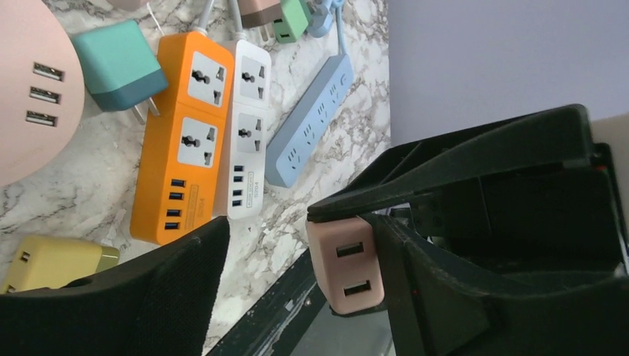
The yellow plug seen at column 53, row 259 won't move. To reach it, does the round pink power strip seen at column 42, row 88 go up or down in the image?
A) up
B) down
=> B
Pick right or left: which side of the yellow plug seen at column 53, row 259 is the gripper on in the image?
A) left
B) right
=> B
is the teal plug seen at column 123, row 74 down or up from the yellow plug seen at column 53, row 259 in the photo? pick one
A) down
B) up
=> B
